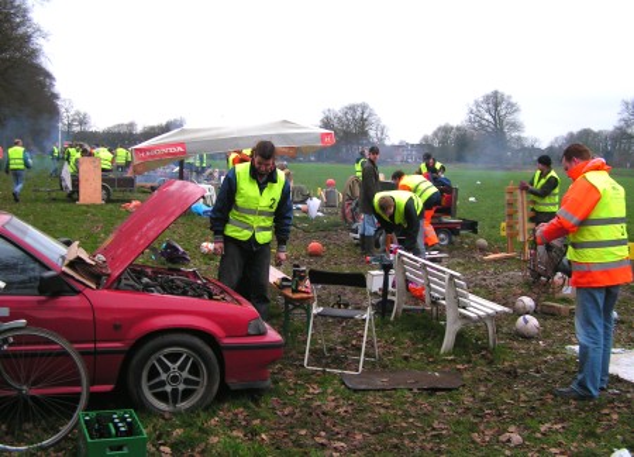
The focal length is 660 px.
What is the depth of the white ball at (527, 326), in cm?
754.7
